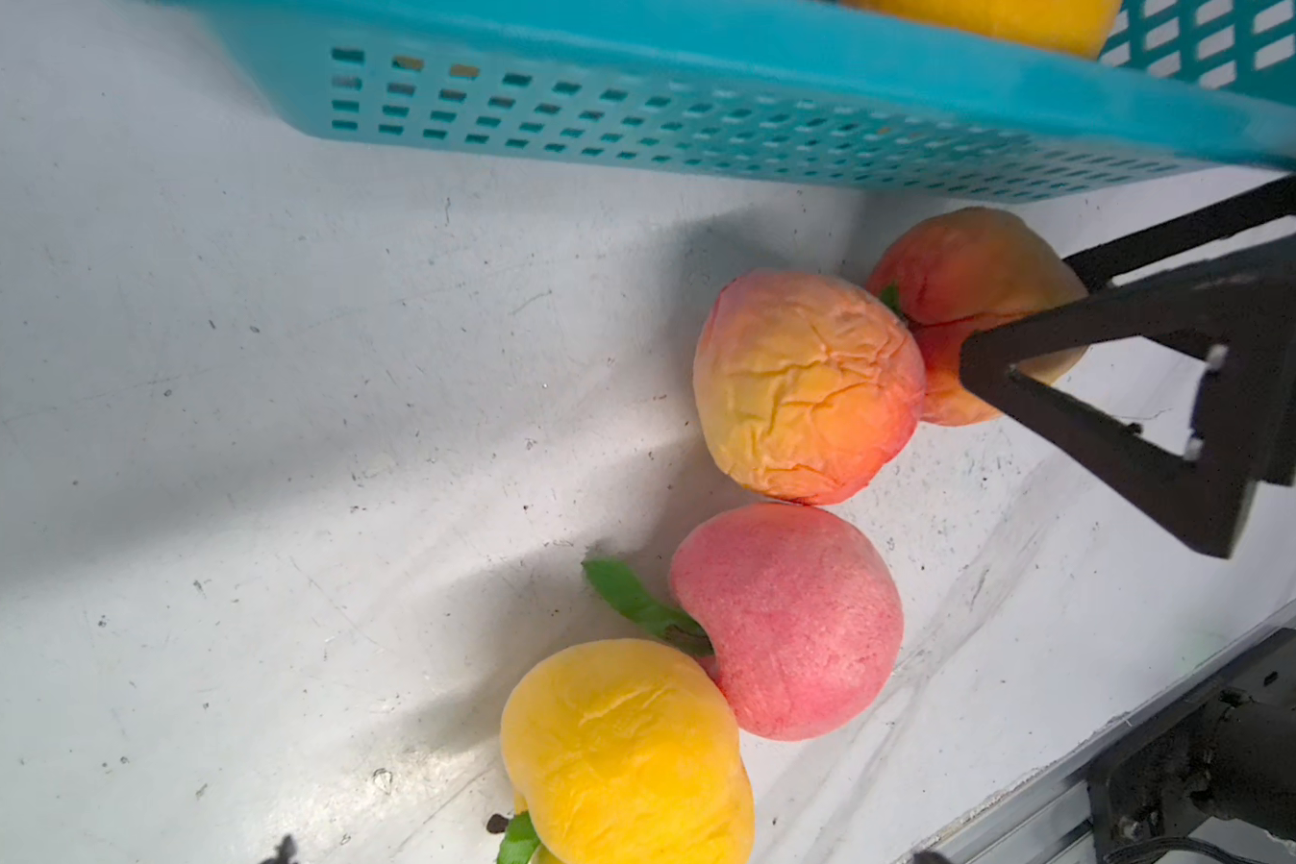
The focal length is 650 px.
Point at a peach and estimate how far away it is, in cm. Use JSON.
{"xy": [780, 579], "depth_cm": 18.2}
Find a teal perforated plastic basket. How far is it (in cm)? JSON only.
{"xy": [510, 46], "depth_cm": 9.7}
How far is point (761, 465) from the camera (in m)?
0.185
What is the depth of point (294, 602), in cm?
19.1
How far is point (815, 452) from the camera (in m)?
0.182
